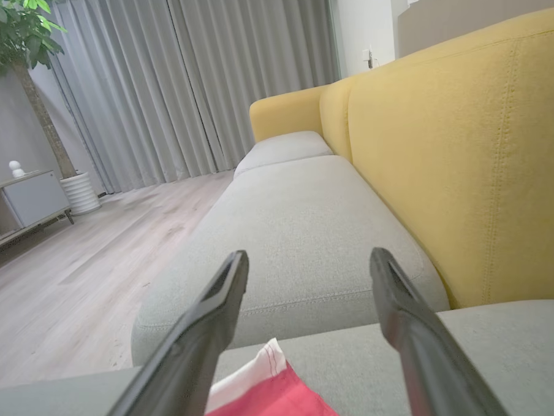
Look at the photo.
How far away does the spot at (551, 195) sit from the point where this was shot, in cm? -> 34.8 cm.
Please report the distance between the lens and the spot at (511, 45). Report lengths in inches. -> 13.7 in.
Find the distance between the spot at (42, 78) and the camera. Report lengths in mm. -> 3189 mm.
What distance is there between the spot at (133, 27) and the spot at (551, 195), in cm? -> 373.5 cm.
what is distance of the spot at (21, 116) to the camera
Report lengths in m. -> 2.845 m.
